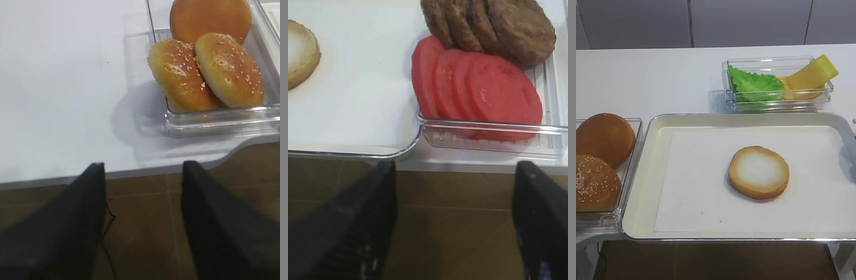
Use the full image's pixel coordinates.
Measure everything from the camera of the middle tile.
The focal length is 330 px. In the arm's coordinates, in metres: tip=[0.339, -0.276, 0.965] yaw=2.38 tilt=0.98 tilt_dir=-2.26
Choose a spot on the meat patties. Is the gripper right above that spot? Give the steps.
Meat patties: pixel (489, 19)
Going straight down, the gripper lands at: (474, 266)
Offset right in the image ≈ 0.022 m
Offset up in the image ≈ 0.201 m
Image right, in the arm's axes = (cos(yaw), sin(yaw)) = (cos(2.38), sin(2.38)) = (-0.724, 0.690)
Image up, in the arm's axes = (-sin(yaw), cos(yaw)) = (-0.690, -0.724)
Move = offset right × image right + offset up × image up = 0.022 × (-0.724, 0.690) + 0.201 × (-0.690, -0.724) = (-0.155, -0.130) m
Goal = tip + move = (0.339, -0.276) + (-0.155, -0.130) = (0.184, -0.406) m
Distance to move = √((-0.155)² + (-0.130)²) = 0.202 m
Lined up (within 0.02 m)? 0.202 ≥ 0.02, so no
